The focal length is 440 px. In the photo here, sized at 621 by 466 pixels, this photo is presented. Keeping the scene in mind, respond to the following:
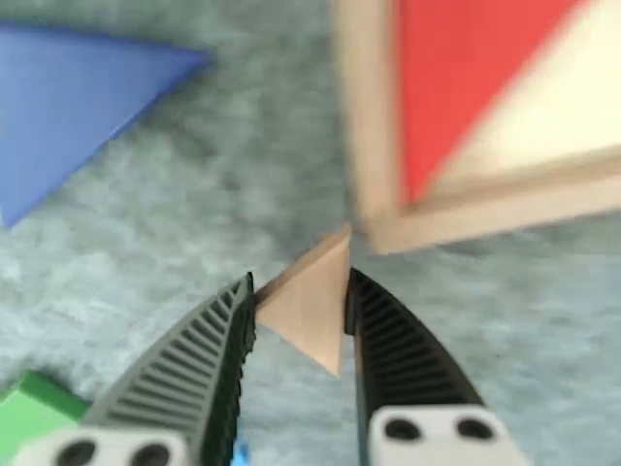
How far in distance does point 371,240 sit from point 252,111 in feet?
0.14

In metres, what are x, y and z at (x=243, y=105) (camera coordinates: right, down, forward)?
(-0.013, -0.029, 0.103)

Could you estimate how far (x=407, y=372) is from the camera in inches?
3.45

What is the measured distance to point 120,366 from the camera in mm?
147

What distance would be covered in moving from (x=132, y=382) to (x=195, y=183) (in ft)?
0.16

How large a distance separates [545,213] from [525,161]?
1.4 cm

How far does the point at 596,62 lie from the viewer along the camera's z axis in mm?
100

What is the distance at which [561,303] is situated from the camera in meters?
0.14

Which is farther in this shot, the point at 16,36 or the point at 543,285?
the point at 543,285

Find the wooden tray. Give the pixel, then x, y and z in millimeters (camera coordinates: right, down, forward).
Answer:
(364,117), at (14, -23, 94)

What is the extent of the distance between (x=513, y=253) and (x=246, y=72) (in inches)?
3.51

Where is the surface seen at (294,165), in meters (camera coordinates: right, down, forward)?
(-0.001, -0.016, 0.111)

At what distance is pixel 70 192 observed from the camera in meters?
0.11

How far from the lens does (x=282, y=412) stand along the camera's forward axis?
160 millimetres

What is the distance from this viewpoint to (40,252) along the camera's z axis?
0.406 ft

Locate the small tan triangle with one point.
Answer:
[310, 306]

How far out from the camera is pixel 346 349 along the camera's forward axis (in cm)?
14.4

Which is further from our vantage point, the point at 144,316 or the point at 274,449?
the point at 274,449

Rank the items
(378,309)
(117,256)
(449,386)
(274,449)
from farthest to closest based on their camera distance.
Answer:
(274,449)
(117,256)
(378,309)
(449,386)
